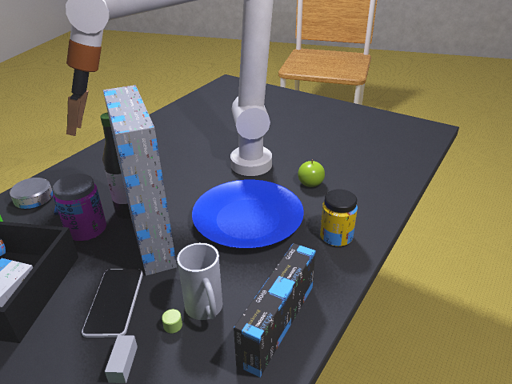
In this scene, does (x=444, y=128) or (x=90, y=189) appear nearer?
(x=90, y=189)

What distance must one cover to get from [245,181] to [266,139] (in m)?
0.252

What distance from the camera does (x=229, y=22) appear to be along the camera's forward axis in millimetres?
4220

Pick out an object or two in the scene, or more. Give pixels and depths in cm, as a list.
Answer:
- plate [247,214]: 97.6 cm
- box [142,177]: 71.8 cm

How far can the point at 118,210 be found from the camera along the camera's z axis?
96.5 centimetres

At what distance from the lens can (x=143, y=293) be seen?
0.799 metres

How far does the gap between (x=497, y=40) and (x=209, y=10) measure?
8.265 feet

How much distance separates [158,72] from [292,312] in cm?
319.8

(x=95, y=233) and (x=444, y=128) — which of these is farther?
(x=444, y=128)

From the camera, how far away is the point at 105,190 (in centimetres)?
106.6

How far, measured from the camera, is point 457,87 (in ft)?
10.653

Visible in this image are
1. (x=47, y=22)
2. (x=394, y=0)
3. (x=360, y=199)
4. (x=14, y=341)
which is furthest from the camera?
(x=47, y=22)

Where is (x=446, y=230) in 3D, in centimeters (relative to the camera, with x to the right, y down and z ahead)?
(82.5, 16.9, 194.7)

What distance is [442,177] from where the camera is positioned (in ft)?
7.517

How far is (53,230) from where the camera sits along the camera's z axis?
83.2 centimetres

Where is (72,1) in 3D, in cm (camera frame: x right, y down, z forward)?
(-35.3, -36.6, 86.0)

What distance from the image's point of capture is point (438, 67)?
3.587m

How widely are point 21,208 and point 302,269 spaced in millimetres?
670
